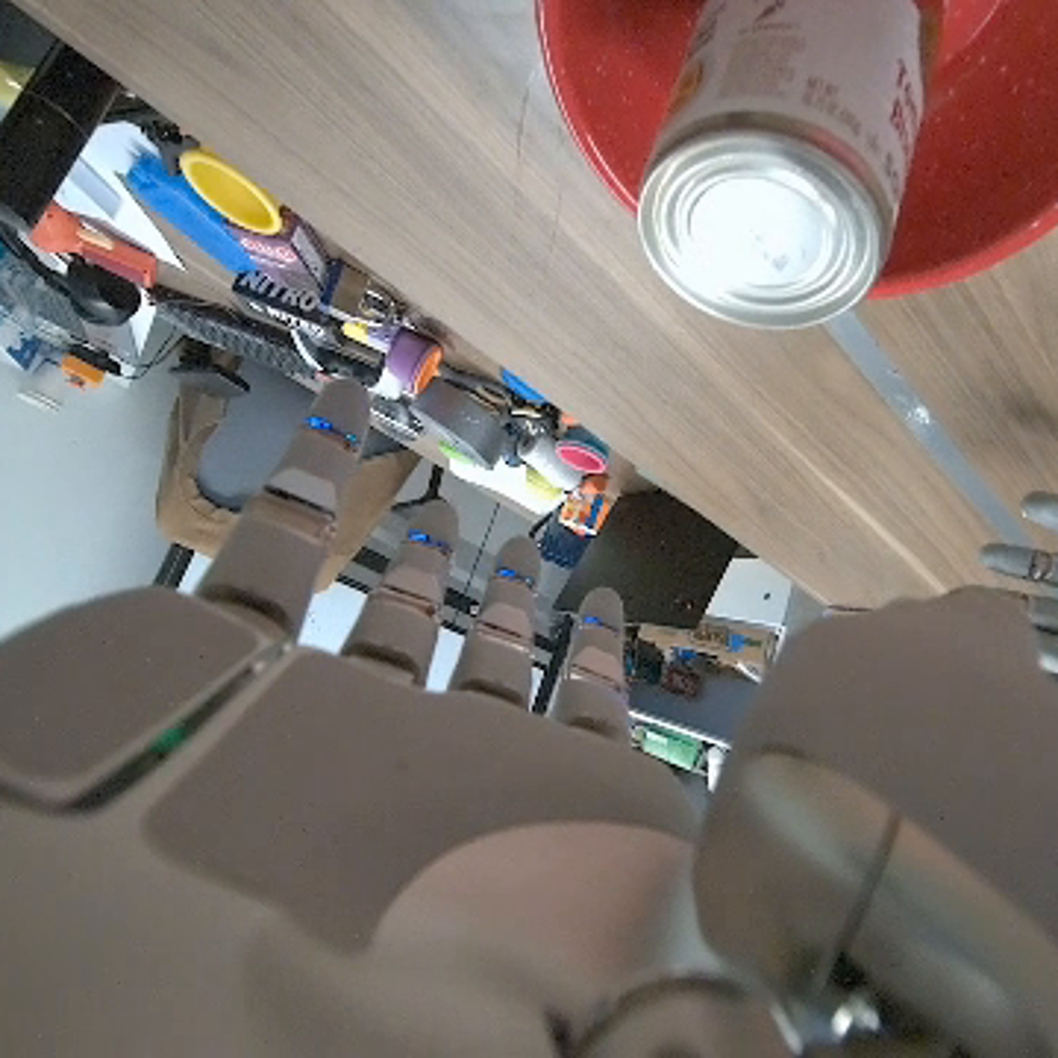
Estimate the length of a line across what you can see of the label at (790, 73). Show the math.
Physical size: about 5.7 cm
Opposite edges: (692, 41), (921, 116)
Size in pixels = sqrt((921 - 692)^2 + (116 - 41)^2) = 241 px
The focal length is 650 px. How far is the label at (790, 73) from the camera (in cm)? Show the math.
Distance from the camera = focal length * physical size / size in pixels = 650 * 5.7 / 241 = 15.4 cm
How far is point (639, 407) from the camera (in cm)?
49.6
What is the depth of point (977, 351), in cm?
32.2
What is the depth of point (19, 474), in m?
1.634
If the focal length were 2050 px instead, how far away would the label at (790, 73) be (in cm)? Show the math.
Distance from the camera = focal length * physical size / size in pixels = 2050 * 5.7 / 241 = 48.5 cm
